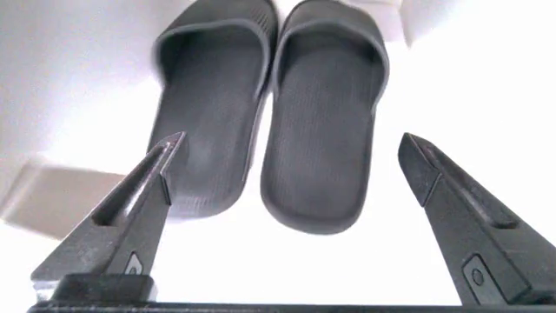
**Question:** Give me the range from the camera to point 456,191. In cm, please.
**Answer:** 8.6cm

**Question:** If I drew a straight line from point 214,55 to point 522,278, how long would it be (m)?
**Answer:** 0.209m

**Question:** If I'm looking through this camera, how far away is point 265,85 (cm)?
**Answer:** 21.2cm

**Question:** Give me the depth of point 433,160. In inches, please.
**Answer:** 4.0in

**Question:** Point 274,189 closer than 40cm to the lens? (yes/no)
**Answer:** yes

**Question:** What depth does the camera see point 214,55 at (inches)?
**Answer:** 8.4in

